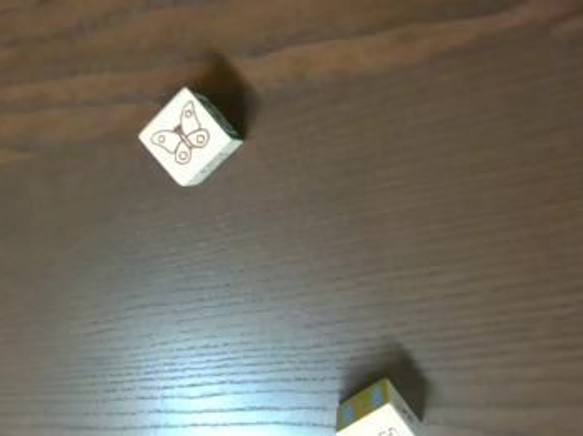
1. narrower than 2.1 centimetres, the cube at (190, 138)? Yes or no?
no
